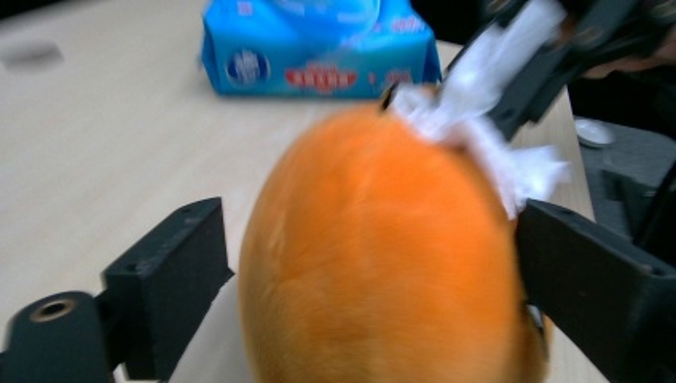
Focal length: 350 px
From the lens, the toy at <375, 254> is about 3.2 inches away.
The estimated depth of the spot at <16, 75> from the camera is 12.4 inches.
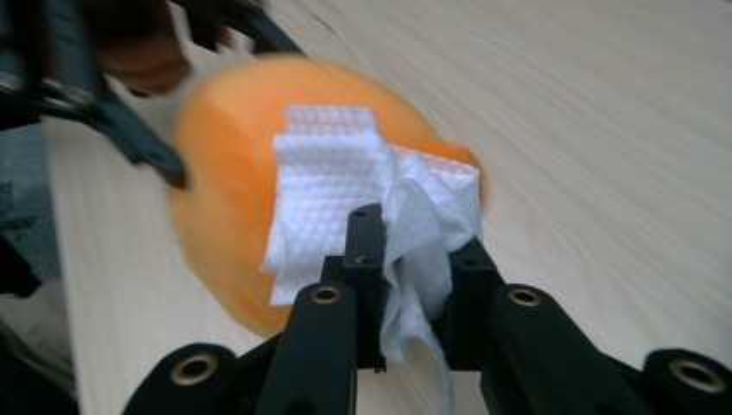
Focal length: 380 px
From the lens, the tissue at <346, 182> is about 4.0 inches away.
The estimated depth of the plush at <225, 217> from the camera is 5.0 inches.
